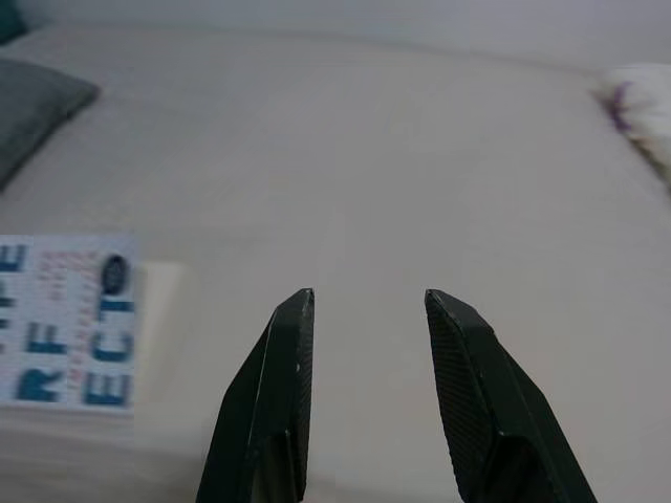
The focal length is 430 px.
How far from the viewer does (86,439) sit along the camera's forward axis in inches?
13.55

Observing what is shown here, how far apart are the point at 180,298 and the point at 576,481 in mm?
415

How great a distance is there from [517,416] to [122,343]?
0.355 meters

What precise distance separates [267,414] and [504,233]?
0.495 m

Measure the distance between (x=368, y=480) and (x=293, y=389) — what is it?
28.7 cm

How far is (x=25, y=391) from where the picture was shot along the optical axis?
35.4 cm

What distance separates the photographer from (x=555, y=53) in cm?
84.7

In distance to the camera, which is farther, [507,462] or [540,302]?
[540,302]

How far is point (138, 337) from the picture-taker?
0.400 m

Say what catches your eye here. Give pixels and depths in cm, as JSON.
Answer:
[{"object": "booklet", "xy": [62, 319], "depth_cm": 36.0}]

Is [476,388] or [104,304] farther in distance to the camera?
[104,304]

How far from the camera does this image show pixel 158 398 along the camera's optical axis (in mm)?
363

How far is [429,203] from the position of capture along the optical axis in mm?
541

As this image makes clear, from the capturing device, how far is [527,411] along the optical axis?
0.069 metres

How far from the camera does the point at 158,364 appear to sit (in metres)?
0.383

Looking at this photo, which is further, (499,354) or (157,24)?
(157,24)

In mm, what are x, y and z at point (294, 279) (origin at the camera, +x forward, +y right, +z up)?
(448, -43, -33)

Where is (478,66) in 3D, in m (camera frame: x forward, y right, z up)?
(0.828, 0.281, 0.355)
